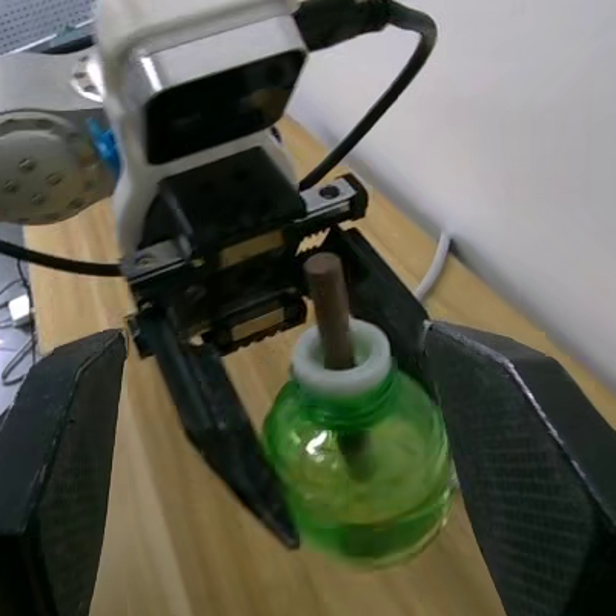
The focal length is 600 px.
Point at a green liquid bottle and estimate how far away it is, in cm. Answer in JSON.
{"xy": [370, 406], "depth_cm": 14.1}
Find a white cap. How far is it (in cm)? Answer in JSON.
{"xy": [340, 383], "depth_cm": 14.2}
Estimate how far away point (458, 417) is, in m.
0.091
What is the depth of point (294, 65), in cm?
13.9
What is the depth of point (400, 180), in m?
0.489
